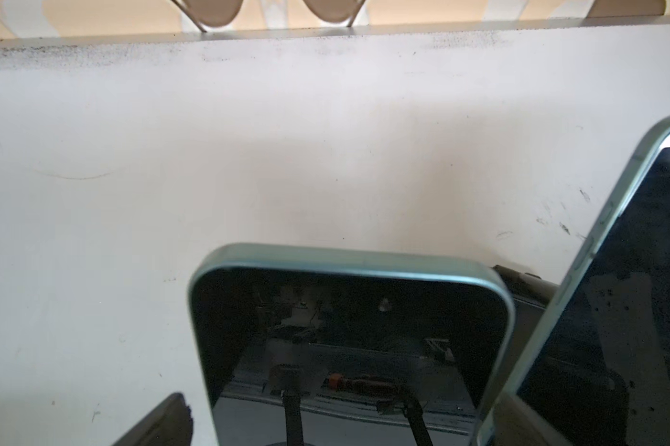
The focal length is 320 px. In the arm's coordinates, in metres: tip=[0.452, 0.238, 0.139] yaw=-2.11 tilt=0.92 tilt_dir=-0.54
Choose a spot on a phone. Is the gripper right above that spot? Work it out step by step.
Phone: at (657, 350)
Going straight down, the gripper lands at: (338, 406)
Offset right in the picture ≈ 0.114 m
Offset up in the picture ≈ 0.018 m
Picture right, in the arm's axes = (cos(yaw), sin(yaw)) = (cos(-2.11), sin(-2.11)) = (-0.513, -0.858)
Picture up, in the arm's axes = (-sin(yaw), cos(yaw)) = (0.858, -0.513)
Move = offset right × picture right + offset up × picture up = 0.114 × (-0.513, -0.858) + 0.018 × (0.858, -0.513) = (-0.043, -0.107) m
Goal = tip + move = (0.452, 0.238) + (-0.043, -0.107) = (0.409, 0.131) m
Distance to move = √((-0.043)² + (-0.107)²) = 0.115 m
Lined up (within 0.02 m)? 0.115 ≥ 0.02, so no
